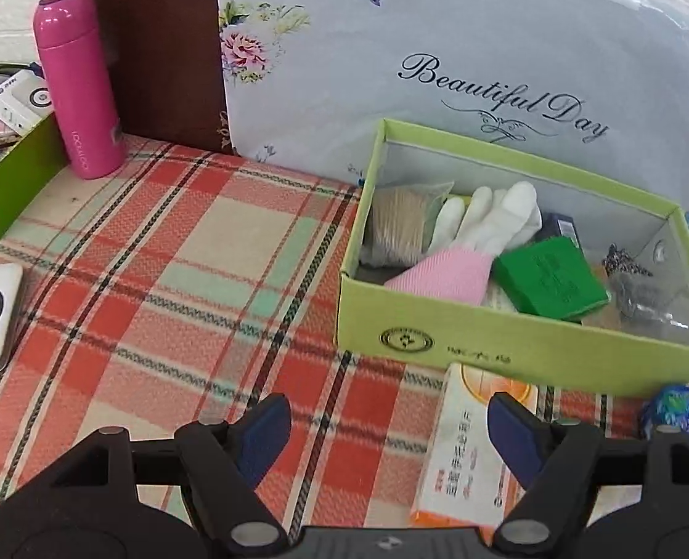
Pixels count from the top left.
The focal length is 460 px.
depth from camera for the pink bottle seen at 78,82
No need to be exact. 343 millimeters
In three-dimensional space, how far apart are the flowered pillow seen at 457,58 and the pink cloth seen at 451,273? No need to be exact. 166 millimeters
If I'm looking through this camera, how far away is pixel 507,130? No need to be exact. 344 millimeters
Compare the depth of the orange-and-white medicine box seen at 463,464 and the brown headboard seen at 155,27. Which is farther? the brown headboard
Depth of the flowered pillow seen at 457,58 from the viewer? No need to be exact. 309 millimeters
